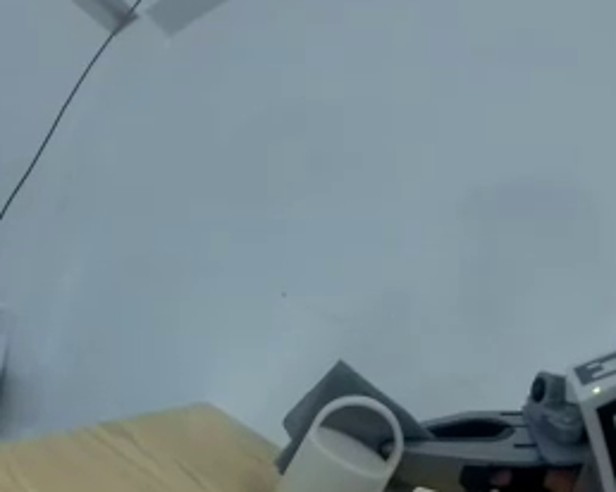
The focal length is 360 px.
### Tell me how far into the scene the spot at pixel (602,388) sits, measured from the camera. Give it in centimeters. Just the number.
15.1

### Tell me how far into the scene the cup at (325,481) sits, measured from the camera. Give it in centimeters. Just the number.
16.8

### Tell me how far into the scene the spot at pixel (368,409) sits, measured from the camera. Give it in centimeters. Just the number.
20.6

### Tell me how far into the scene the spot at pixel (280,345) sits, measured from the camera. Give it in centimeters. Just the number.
60.3

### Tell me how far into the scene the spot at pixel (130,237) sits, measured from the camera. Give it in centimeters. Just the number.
77.4

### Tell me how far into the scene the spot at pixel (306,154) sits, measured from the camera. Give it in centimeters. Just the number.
68.6

